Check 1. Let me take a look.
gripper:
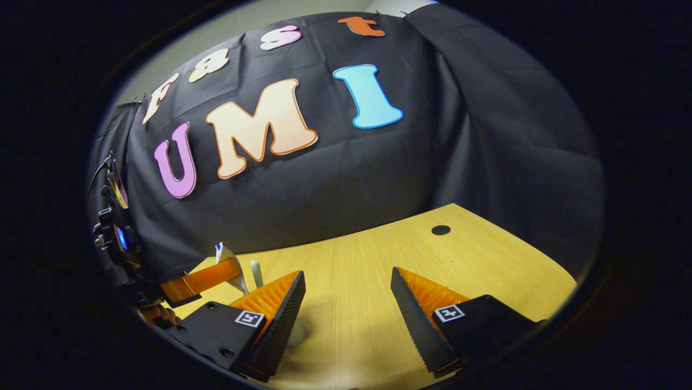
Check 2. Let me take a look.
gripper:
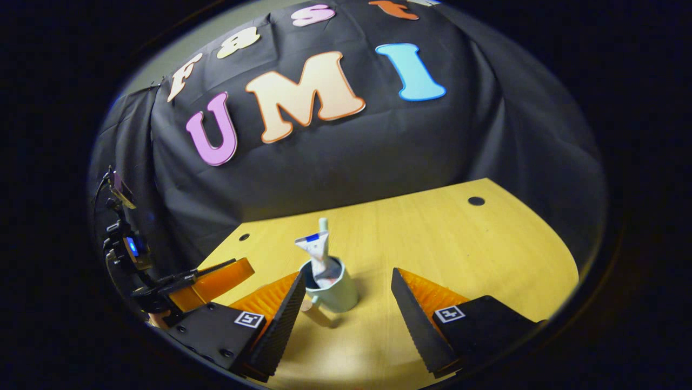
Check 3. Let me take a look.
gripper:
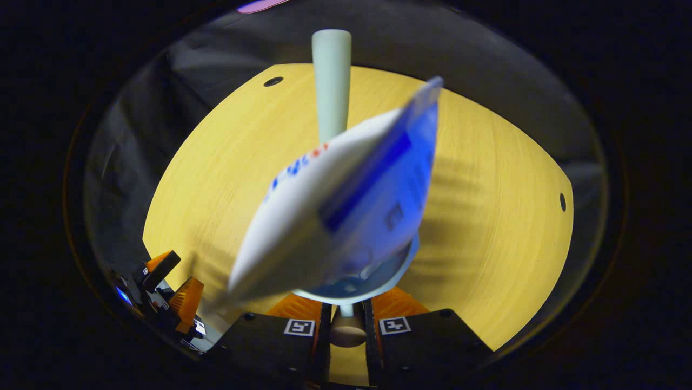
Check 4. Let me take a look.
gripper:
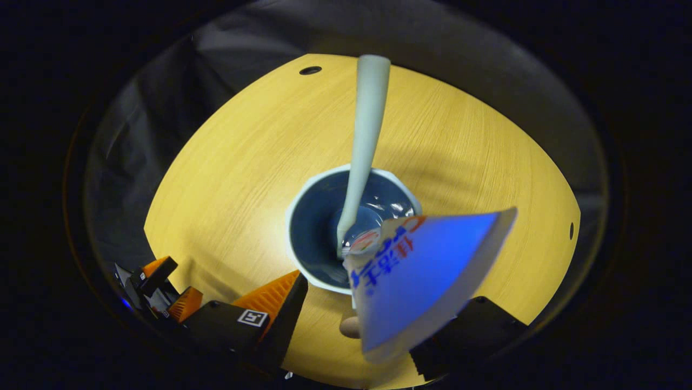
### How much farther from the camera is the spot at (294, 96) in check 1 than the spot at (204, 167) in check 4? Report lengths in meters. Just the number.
0.229

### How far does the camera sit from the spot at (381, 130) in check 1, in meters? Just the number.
0.485

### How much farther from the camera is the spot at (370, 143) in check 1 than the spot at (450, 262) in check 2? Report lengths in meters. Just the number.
0.242

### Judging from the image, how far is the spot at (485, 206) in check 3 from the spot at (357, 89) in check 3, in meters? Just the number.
0.285

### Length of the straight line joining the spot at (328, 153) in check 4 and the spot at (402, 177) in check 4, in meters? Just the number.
0.093

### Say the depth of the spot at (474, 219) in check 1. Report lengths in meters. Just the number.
0.379

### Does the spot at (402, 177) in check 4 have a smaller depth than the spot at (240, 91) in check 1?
Yes

